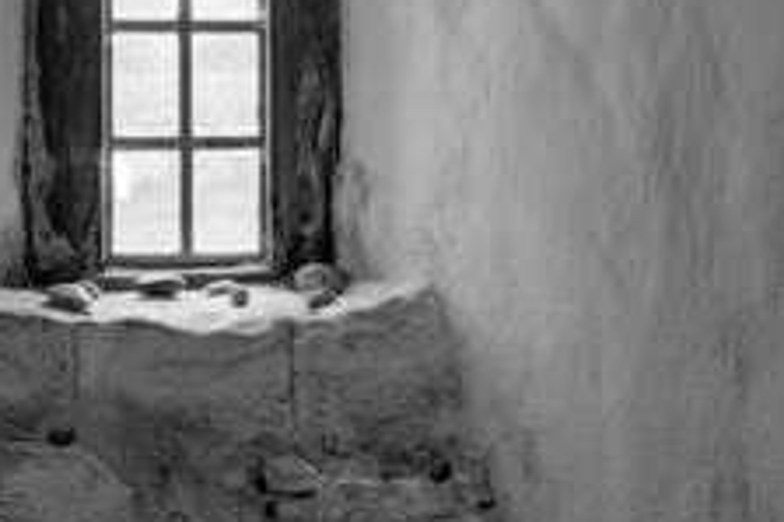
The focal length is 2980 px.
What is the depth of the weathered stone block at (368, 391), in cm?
343.9
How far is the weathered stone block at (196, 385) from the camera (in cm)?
341.8
